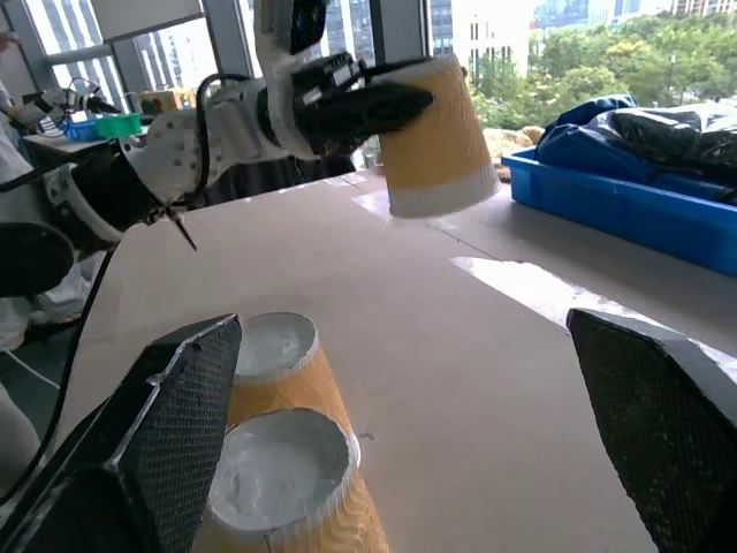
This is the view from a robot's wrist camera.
1. How far off is point (x=598, y=259) from whoever took this picture, in centimeters?
42.9 centimeters
2. Is point (x=109, y=307) less than 30 centimeters out from the lens?
no
3. Let me know the depth of point (x=439, y=110). Answer in centimeters.
28.4 centimeters
4. quick check: point (x=720, y=356) or point (x=575, y=285) closer to cam?
point (x=720, y=356)
5. Has point (x=676, y=165) got more than 30 centimeters of space between it and the camera?
yes
6. How distant is point (x=720, y=356) from point (x=676, y=165), in centimeters?
21.4 centimeters
